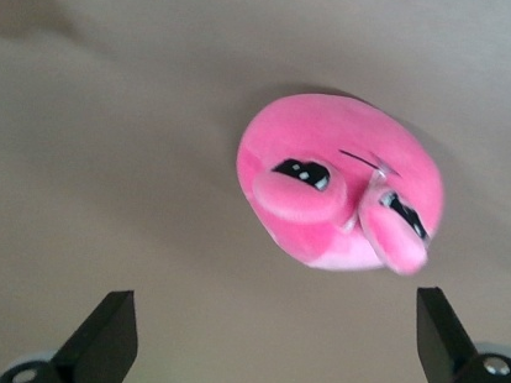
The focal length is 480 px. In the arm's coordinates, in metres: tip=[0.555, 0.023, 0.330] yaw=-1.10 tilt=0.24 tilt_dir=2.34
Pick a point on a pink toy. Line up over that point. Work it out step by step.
Pink toy: pixel (342, 185)
Where the gripper would land: (353, 151)
Gap right in the image ≈ -0.003 m
Gap up in the image ≈ -0.014 m
Image right, in the arm's axes = (cos(yaw), sin(yaw)) = (cos(-1.10), sin(-1.10)) = (0.454, -0.891)
Image up, in the arm's axes = (-sin(yaw), cos(yaw)) = (0.891, 0.454)
Move = gap right · image right + gap up · image up = -0.003 · (0.454, -0.891) + (-0.014) · (0.891, 0.454) = (-0.014, -0.004) m
Goal = tip + move = (0.555, 0.023) + (-0.014, -0.004) = (0.541, 0.019) m
Length of the move = √((-0.014)² + (-0.004)²) = 0.015 m
Lined up before moving (within 0.02 m)? 0.015 < 0.02, so yes
